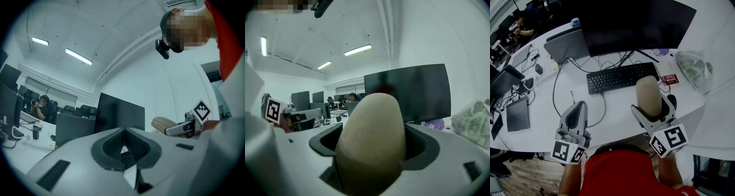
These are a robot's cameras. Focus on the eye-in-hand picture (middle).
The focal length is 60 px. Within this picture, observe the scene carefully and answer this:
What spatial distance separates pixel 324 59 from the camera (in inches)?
118.08

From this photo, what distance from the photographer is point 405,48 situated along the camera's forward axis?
130.3cm

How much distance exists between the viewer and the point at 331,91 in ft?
15.754

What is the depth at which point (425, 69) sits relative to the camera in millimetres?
298

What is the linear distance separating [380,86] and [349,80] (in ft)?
11.414

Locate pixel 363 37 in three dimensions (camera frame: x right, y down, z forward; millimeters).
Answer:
(-183, -2382, 1933)

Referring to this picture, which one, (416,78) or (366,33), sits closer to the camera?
(416,78)

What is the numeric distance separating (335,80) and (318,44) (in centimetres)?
257.7

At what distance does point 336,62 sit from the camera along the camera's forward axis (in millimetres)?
3561

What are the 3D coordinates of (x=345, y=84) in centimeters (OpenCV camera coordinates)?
(-153.7, -89.0, 420.1)

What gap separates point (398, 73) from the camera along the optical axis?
37.4 cm

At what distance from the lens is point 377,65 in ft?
10.179

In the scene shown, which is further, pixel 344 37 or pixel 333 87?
pixel 333 87

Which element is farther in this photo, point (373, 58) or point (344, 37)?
point (373, 58)

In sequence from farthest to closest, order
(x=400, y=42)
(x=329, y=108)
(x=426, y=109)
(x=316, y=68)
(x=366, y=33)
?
(x=316, y=68) → (x=366, y=33) → (x=400, y=42) → (x=329, y=108) → (x=426, y=109)

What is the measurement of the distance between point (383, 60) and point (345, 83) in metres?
2.710

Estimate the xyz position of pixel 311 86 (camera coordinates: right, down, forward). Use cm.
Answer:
(-381.3, -70.5, 352.7)

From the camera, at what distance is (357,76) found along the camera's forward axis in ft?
11.718

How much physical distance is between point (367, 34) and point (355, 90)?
315.6 cm

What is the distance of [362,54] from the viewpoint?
9.813ft

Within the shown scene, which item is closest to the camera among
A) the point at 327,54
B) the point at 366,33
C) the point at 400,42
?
the point at 400,42

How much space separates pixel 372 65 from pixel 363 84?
1.315 m

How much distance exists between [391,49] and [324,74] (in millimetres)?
5079
